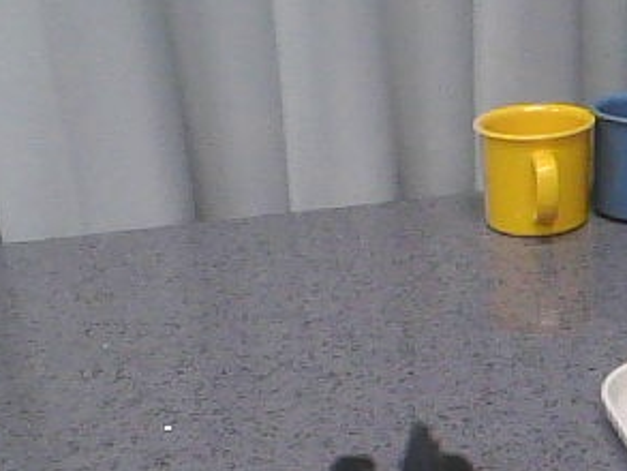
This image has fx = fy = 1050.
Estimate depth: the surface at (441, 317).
56.6 cm
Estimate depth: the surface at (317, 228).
72.1 cm
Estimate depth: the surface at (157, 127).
72.8 cm
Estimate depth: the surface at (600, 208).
68.4 cm
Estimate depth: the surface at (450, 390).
48.9 cm
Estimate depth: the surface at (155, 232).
74.8 cm
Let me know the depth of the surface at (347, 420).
47.4 cm
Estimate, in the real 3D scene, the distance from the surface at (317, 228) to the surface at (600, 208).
19.1 cm
